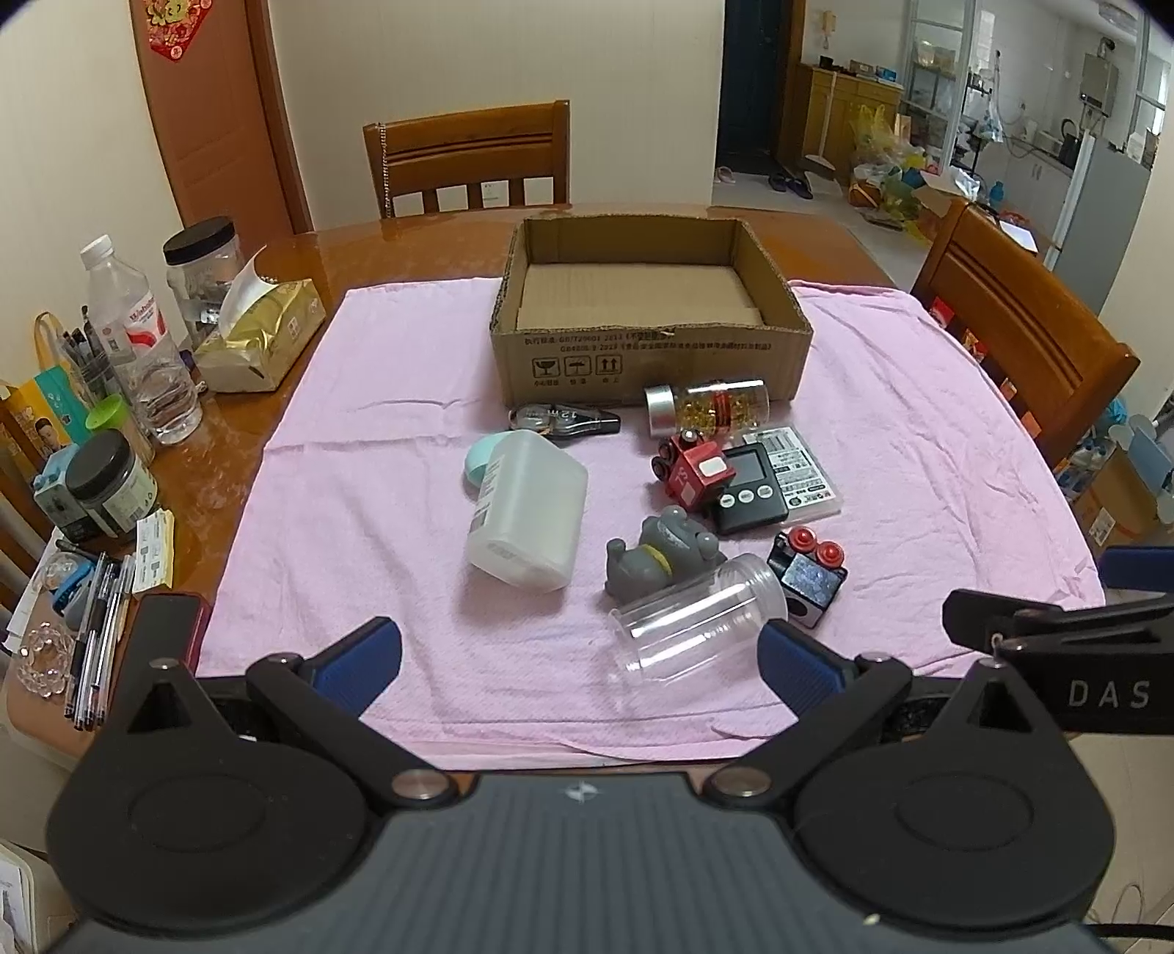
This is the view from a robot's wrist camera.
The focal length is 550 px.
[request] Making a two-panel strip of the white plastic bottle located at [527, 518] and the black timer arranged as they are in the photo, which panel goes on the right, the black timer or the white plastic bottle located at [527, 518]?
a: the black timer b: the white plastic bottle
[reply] a: the black timer
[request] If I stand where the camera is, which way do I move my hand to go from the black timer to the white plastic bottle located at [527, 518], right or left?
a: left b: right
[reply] a: left
